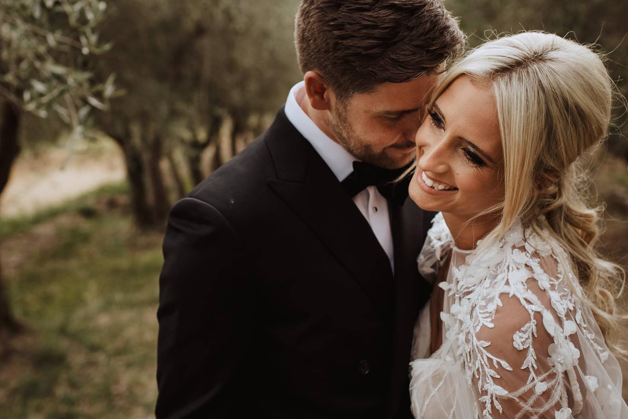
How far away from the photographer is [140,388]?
6.71 metres

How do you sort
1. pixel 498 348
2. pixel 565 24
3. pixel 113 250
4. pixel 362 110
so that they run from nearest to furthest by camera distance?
pixel 498 348 → pixel 362 110 → pixel 565 24 → pixel 113 250

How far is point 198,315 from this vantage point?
5.63 feet

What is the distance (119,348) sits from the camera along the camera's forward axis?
25.3 feet

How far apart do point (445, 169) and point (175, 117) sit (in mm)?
8001

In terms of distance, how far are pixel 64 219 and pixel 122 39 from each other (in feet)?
31.6

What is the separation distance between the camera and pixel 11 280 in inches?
414

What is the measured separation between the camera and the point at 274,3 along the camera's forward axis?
10.9m

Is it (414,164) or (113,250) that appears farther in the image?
(113,250)

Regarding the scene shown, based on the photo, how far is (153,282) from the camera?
1029 cm

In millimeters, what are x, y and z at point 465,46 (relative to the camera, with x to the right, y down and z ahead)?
(596, -641, 2028)

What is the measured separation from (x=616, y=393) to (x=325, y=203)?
1.19 metres

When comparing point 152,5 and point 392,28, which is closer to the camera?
point 392,28

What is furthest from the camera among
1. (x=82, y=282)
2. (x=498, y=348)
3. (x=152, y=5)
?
(x=82, y=282)

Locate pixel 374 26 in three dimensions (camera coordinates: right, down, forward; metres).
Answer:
(0.21, -0.64, 1.78)

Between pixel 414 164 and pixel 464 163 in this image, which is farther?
pixel 414 164

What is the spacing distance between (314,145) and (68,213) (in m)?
15.5

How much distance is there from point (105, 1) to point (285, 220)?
567 cm

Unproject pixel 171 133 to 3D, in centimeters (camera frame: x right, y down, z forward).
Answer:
(-245, -131, 863)

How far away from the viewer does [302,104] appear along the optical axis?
2.09m

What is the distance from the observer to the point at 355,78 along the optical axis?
6.13 ft

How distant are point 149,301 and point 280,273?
8282 mm

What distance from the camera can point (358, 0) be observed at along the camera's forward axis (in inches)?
69.7
